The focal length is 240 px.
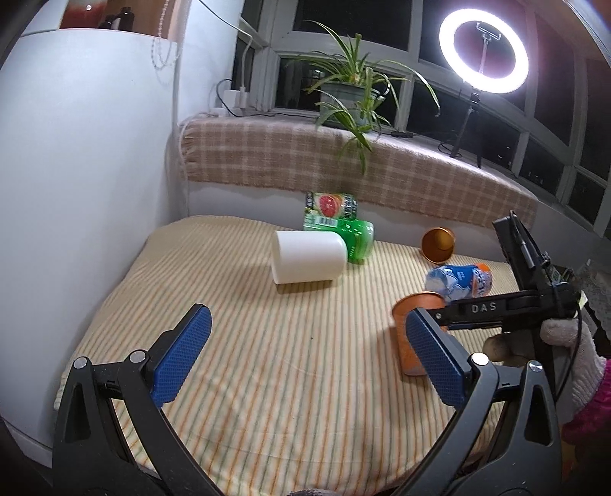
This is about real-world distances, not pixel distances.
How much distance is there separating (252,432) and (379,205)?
0.454 metres

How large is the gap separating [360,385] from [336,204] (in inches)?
12.02

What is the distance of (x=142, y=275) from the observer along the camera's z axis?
292 millimetres

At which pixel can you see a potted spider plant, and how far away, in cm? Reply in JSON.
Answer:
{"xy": [347, 99], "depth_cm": 46.9}

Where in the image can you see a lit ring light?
[483, 57]

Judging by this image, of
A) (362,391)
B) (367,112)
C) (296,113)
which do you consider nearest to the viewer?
(362,391)

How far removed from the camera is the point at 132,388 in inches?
1.84

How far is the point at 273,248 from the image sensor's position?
325 mm

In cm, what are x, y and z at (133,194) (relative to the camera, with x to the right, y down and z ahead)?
(-32.0, -8.7, 34.1)

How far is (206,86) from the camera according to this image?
1.546ft

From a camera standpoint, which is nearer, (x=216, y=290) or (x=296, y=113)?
(x=216, y=290)

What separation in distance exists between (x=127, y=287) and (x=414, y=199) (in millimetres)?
549

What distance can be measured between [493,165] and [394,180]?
1.210 metres

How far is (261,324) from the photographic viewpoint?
0.265 m

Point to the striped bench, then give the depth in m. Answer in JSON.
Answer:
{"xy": [244, 366], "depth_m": 0.215}

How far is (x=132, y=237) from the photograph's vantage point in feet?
1.177

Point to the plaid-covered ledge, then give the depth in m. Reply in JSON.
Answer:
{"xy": [343, 163], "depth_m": 0.437}

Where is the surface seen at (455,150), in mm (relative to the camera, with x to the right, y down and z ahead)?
(380, -231, 476)

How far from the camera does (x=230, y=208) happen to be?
51.0 cm

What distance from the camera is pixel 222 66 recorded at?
508 millimetres

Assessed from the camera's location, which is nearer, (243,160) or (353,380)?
(353,380)
